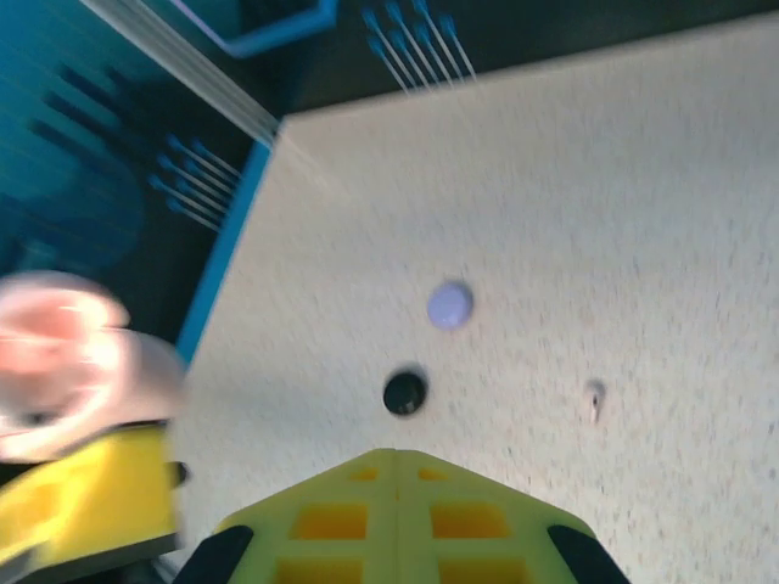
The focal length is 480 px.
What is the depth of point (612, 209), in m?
0.46
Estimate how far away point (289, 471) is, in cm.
56.2
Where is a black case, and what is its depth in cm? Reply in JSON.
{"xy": [404, 392], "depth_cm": 49.4}
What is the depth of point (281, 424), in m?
0.60
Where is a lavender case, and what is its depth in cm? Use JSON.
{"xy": [450, 305], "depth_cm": 50.0}
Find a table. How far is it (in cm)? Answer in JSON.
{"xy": [609, 183], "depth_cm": 47.4}
